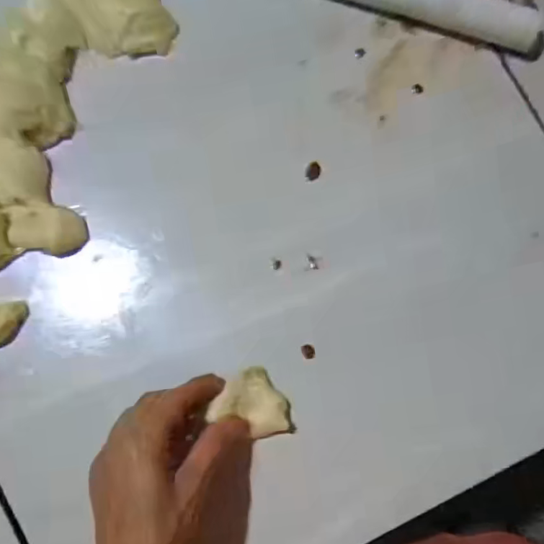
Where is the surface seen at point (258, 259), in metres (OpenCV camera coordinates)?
(-0.013, -0.008, 0.470)

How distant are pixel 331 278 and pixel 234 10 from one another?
0.747ft

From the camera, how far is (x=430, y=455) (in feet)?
1.371

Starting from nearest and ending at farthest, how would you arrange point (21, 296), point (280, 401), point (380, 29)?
point (280, 401) < point (21, 296) < point (380, 29)

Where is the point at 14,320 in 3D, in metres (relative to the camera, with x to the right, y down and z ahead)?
(-0.201, 0.040, 0.389)

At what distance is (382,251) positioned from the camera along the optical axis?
1.517 ft

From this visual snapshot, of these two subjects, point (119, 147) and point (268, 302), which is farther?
point (268, 302)

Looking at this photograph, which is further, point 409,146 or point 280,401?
point 409,146

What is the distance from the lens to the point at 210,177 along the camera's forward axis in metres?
0.455

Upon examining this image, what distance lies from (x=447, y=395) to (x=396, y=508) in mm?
106

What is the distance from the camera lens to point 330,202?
468 millimetres

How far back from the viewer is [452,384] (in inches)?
16.88

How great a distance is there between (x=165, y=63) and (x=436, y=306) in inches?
11.76

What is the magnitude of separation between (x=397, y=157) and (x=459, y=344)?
0.167 meters

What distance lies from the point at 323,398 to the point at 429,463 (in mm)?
107

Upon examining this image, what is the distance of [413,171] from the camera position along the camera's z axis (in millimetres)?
450

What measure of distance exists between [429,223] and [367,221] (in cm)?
5.2

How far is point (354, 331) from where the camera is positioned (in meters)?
0.465

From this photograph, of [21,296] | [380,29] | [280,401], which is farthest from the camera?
[380,29]

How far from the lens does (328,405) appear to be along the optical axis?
451 millimetres

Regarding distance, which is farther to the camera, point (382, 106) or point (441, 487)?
point (382, 106)

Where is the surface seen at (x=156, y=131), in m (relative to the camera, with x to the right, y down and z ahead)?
(-0.094, -0.109, 0.435)

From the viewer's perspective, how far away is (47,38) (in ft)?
1.397
